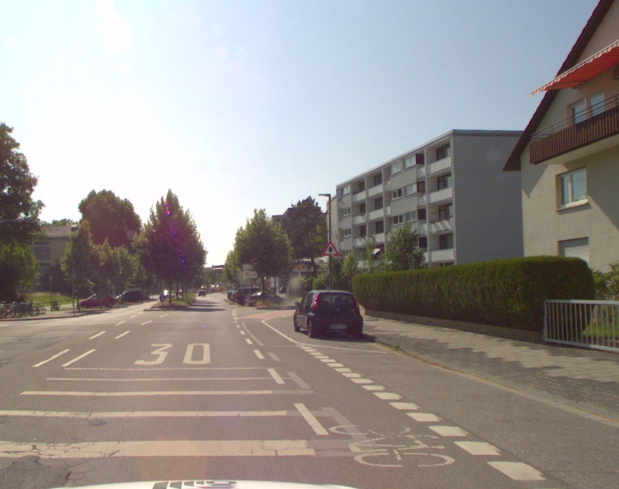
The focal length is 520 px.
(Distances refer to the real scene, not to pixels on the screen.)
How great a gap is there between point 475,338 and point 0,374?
11548 mm

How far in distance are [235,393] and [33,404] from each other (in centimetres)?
281

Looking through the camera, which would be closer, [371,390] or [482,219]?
[371,390]

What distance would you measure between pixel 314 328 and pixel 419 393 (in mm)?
8541

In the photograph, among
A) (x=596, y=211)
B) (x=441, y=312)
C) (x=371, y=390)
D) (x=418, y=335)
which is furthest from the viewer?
(x=596, y=211)

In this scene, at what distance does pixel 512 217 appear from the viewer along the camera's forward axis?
50.2 meters

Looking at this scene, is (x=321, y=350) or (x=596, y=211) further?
(x=596, y=211)

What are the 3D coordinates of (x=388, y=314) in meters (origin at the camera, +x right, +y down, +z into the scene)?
(3.11, 3.04, 23.49)

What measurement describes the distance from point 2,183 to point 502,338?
51487mm

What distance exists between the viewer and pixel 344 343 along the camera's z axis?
14.3 metres

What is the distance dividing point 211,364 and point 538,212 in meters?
20.5

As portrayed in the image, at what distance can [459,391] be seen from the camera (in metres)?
7.95

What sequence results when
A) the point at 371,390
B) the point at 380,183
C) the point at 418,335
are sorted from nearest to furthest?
1. the point at 371,390
2. the point at 418,335
3. the point at 380,183

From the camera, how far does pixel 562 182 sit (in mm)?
25148

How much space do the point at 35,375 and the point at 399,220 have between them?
5089cm

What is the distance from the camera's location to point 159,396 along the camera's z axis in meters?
6.92

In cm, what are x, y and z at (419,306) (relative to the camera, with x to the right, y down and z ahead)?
(364, 226, 1966)

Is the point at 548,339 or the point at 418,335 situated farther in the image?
the point at 418,335

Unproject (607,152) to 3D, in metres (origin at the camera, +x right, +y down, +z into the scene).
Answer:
(10.49, -3.20, 22.55)

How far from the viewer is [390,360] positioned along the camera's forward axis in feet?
37.1

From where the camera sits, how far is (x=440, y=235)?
52431mm

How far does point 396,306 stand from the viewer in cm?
2192

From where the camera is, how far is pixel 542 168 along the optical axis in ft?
86.0
